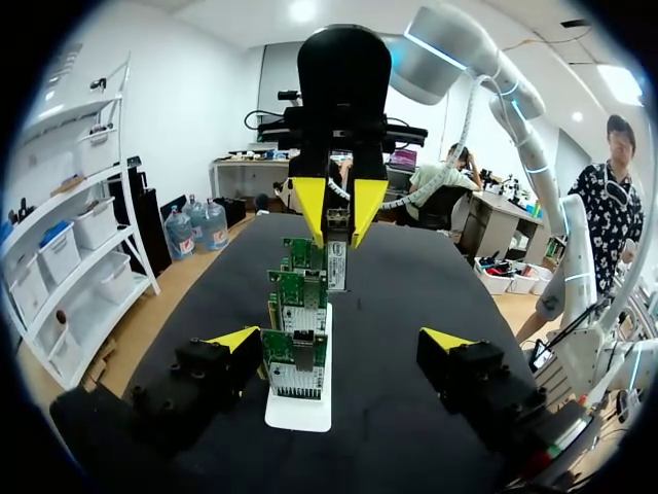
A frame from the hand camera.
Input: What's the front-to-back distance from the spot at column 352, row 326 to the spot at column 427, row 175, relative to the camera, in centimeters?
Output: 125.7 centimeters.
Input: The spot at column 311, row 237: more than 110 centimeters from the lens or not? True or false?
Output: False.
Input: Say the depth of the spot at column 400, row 177. Give it in centimeters.
Output: 269.1 centimeters.
